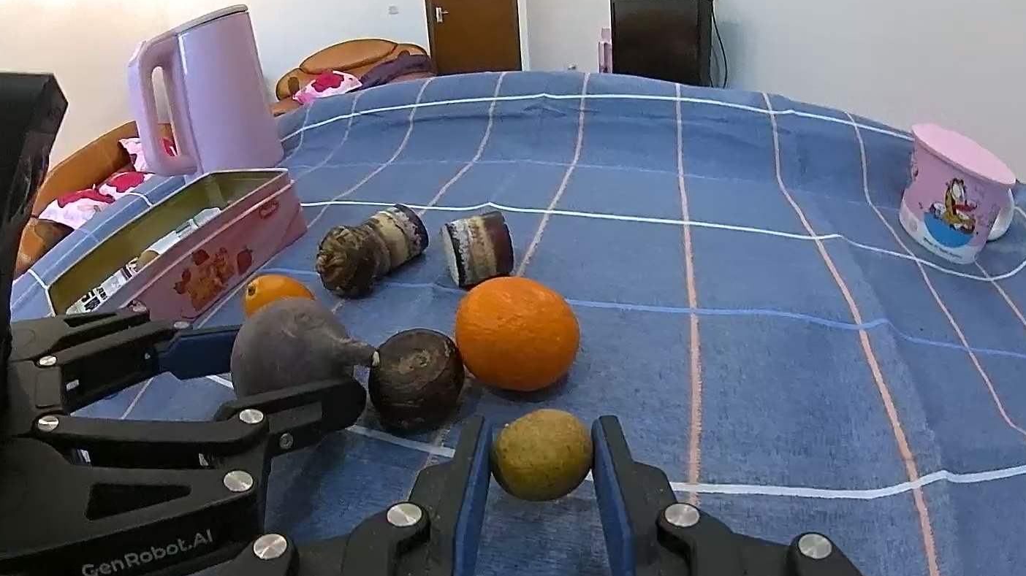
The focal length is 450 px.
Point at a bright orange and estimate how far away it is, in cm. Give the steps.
Location: (517, 335)
Opposite edges: (455, 328), (579, 340)
Size in pixels = sqrt((579 - 455)**2 + (340 - 328)**2) = 125 px
Actual size ~ 4.5 cm
Distance from the camera = focal length * actual size / size in pixels = 450 * 4.5 / 125 = 16.2 cm
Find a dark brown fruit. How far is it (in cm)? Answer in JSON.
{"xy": [416, 378], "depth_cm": 15.0}
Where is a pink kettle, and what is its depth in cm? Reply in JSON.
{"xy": [209, 62], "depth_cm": 33.1}
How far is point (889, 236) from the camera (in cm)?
26.0
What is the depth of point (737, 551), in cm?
6.2
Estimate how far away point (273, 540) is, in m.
0.061
